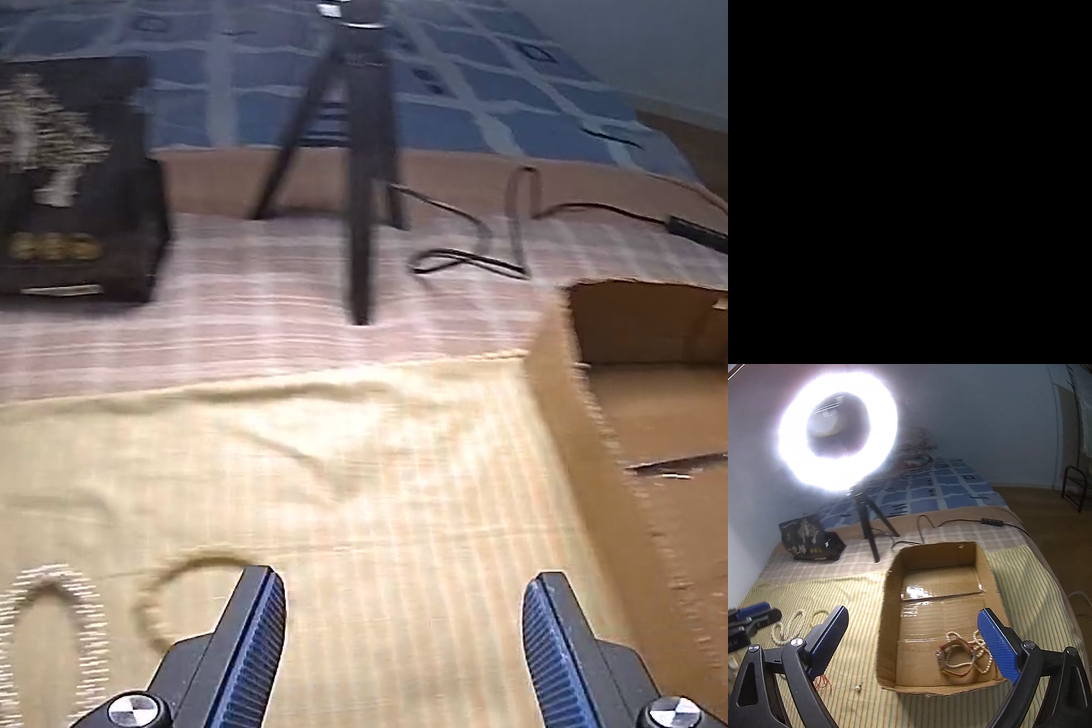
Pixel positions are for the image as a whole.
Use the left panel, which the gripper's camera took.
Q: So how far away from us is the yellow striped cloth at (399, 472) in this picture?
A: 32.6 cm.
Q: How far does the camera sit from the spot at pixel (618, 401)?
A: 37.3 cm.
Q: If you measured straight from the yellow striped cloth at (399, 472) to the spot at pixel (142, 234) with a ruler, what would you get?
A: 19.7 cm.
